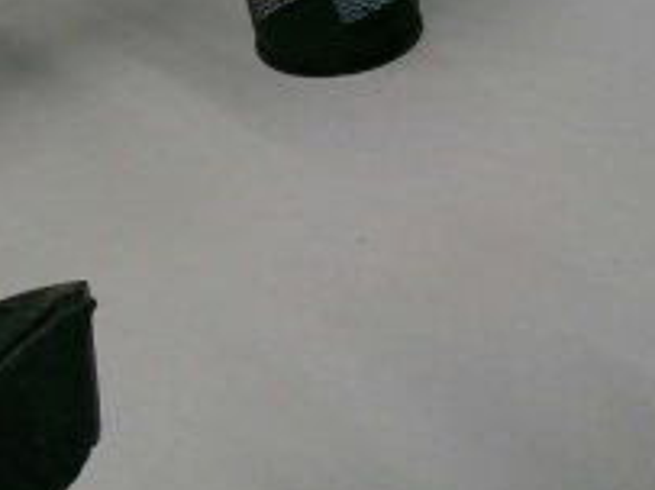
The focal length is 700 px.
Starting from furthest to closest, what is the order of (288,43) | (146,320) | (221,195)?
(288,43) → (221,195) → (146,320)

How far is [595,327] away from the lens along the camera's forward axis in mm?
195

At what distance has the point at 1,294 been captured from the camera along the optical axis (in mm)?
251

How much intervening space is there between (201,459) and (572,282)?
119 millimetres

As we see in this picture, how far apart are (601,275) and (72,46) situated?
0.306m

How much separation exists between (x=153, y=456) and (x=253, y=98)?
0.576ft

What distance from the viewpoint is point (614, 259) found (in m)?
0.211

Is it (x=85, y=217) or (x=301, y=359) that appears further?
(x=85, y=217)

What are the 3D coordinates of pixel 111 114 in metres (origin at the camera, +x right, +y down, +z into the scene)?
(-0.098, -0.060, 0.327)

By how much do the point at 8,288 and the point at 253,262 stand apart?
89 mm

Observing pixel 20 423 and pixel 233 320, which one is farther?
pixel 233 320

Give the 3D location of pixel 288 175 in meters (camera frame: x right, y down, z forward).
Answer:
(-0.014, -0.026, 0.270)

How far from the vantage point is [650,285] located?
0.202m

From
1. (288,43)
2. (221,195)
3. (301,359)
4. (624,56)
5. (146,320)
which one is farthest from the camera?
(288,43)

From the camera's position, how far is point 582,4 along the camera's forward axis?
0.326 m

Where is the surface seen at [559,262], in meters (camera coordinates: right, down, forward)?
(0.072, 0.006, 0.214)

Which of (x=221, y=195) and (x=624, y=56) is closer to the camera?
(x=221, y=195)

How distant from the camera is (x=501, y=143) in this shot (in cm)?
26.1

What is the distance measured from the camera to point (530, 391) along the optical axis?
0.603 ft

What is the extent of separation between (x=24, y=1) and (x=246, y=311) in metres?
0.325

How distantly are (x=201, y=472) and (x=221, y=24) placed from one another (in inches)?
10.24

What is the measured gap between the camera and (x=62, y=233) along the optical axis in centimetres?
27.0

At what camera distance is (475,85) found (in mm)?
293
